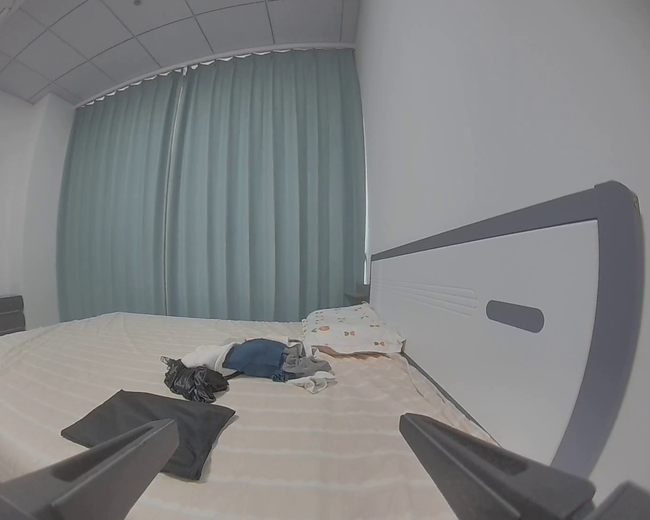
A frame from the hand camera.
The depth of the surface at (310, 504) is 24.3 centimetres.
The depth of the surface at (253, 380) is 66.1 centimetres.
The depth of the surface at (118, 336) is 92.0 centimetres.
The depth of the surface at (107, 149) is 189.2 centimetres.
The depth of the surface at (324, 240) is 197.2 centimetres.
